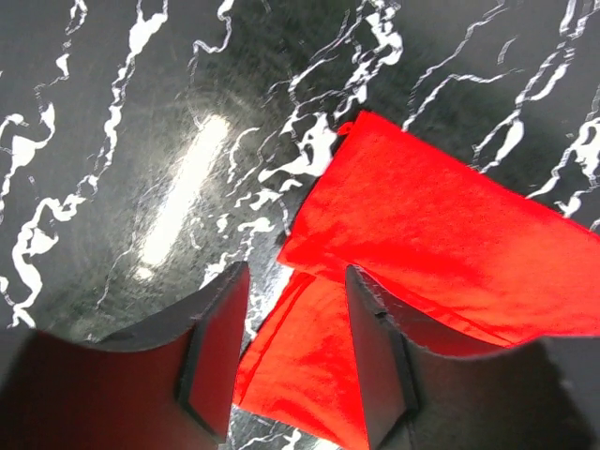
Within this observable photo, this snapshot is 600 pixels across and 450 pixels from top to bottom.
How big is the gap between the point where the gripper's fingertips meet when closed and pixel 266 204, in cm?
10.7

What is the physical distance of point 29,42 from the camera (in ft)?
0.707

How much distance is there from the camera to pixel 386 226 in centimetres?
25.2

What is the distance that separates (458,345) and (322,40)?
0.205 m

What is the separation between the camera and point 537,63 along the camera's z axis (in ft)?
0.751

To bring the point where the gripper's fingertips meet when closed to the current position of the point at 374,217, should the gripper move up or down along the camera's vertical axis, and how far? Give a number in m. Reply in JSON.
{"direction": "up", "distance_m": 0.027}

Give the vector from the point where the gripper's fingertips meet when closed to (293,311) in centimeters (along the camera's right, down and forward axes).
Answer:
(-0.4, 4.1, 11.7)

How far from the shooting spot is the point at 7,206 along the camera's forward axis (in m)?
0.242

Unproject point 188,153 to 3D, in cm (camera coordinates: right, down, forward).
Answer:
(-7.3, -4.9, 23.7)

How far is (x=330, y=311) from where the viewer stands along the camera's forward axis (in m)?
0.264

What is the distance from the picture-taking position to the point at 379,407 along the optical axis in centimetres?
8.8

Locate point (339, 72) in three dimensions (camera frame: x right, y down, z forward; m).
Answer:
(0.024, -0.097, 0.226)

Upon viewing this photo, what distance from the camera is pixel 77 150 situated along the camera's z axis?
23.3 centimetres

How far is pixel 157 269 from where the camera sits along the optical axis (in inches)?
10.16

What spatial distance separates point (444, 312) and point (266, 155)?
0.174 meters

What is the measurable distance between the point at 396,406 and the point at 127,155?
0.225 meters

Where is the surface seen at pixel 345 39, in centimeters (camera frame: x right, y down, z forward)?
(2.7, -11.5, 22.1)

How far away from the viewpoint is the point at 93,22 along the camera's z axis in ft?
0.701

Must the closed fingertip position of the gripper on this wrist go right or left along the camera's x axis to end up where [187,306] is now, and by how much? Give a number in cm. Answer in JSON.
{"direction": "left", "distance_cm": 2.9}

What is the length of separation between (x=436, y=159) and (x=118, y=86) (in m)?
0.207

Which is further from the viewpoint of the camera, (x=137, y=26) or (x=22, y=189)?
(x=22, y=189)

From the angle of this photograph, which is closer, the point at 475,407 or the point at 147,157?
the point at 475,407

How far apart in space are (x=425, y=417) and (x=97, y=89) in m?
0.249

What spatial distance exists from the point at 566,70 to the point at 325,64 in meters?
0.155

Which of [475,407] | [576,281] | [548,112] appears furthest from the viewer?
[576,281]

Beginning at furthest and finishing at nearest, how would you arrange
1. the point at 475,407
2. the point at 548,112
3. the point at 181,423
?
1. the point at 548,112
2. the point at 181,423
3. the point at 475,407

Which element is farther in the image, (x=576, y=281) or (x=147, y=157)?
(x=576, y=281)
